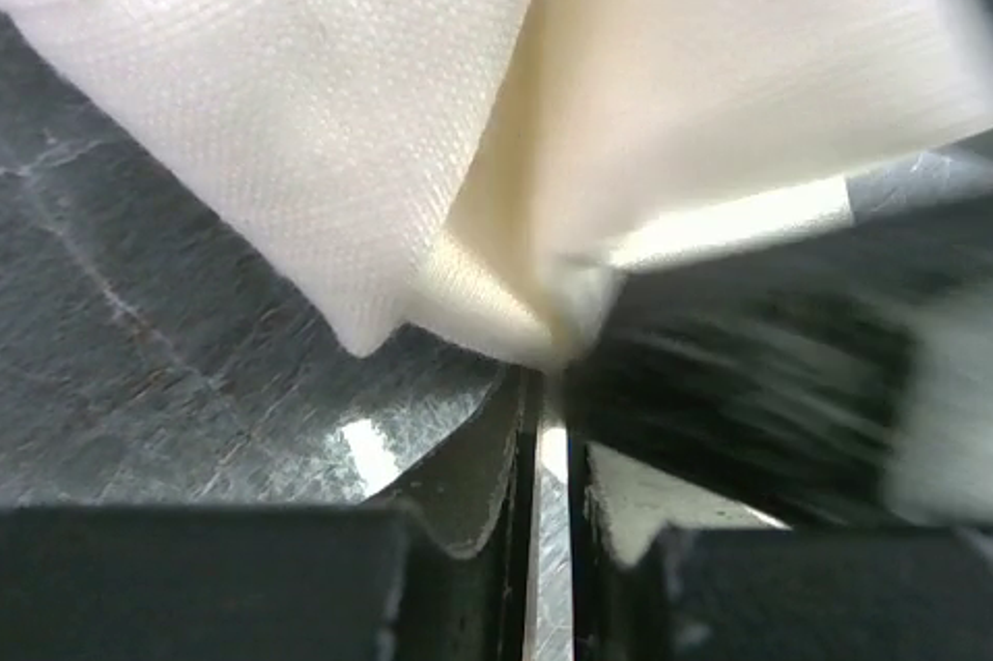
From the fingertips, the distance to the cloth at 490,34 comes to 72 millimetres.
